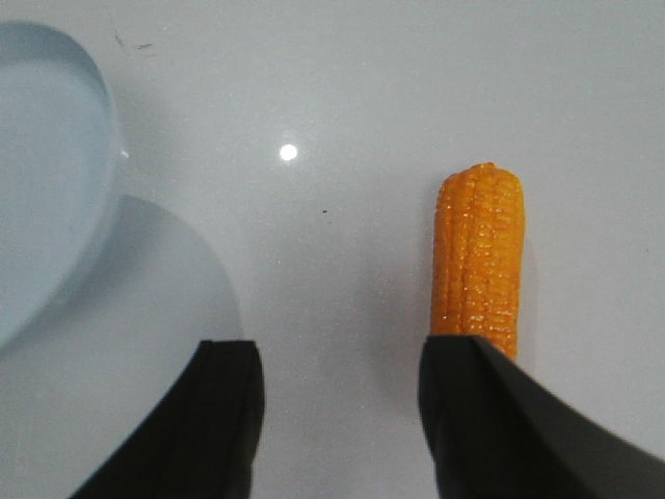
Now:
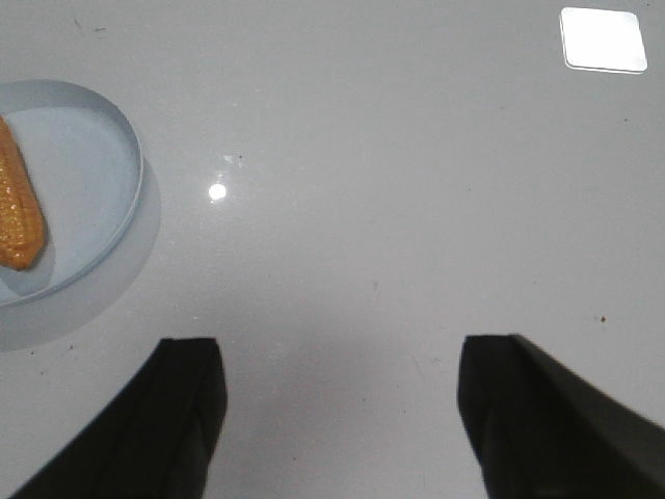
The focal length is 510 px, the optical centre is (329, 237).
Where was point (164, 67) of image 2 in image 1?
[224, 91]
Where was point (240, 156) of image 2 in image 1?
[324, 211]
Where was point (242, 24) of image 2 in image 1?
[317, 23]
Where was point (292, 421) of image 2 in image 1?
out of view
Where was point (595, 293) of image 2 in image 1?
out of view
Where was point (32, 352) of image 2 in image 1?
hidden
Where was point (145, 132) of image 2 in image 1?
[207, 183]
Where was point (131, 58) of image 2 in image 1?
[184, 83]
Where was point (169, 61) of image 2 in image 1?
[230, 84]
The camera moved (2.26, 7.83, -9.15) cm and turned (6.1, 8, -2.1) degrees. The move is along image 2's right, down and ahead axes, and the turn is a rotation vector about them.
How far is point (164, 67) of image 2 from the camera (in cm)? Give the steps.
Same point in image 1: (224, 91)
Lens distortion: small
Without the rotation = (224, 91) rotated by (-6.1, -8, 2.1) degrees = (155, 139)
Disparity in y = 139 - 67 = 72 px
Pixels from centre = 139 - 237 = -98 px
Depth = (focal length · move down - pixels from centre · move ahead) / disparity = (510 · 7.83 - (-98) · (-9.15)) / 72 = (3993.3 - 896.7) / 72 = 3096.6 / 72 = 43.0 cm
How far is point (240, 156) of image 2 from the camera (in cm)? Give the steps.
Same point in image 1: (324, 211)
Lens distortion: small
Without the rotation = (324, 211) rotated by (-6.1, -8, 2.1) degrees = (252, 264)
Disparity in y = 264 - 156 = 108 px
Pixels from centre = 264 - 237 = 27 px
Depth = (focal length · move down - pixels from centre · move ahead) / disparity = (510 · 7.83 - 27 · (-9.15)) / 108 = (3993.3 - (-247.05)) / 108 = 4240.35 / 108 = 39.3 cm
